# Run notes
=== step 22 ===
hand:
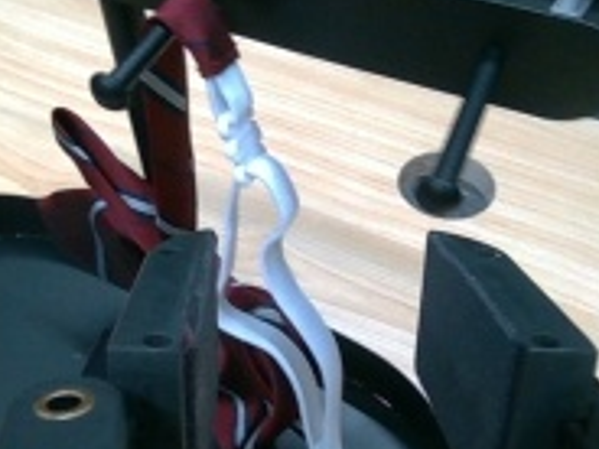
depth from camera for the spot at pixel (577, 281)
~331 millimetres

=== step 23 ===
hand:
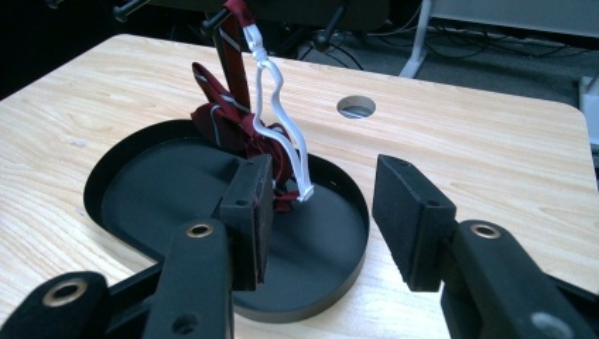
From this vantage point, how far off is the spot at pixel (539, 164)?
~308 millimetres

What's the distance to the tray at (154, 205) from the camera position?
~319 millimetres

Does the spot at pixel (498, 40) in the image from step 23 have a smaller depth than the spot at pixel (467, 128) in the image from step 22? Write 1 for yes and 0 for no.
0

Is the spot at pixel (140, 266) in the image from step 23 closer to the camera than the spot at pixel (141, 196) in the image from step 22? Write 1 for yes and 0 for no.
0

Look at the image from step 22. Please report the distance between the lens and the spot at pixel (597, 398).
~72 millimetres

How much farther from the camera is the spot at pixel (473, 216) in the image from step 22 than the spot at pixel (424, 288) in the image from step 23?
278 millimetres

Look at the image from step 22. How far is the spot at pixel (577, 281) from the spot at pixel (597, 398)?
~277 millimetres

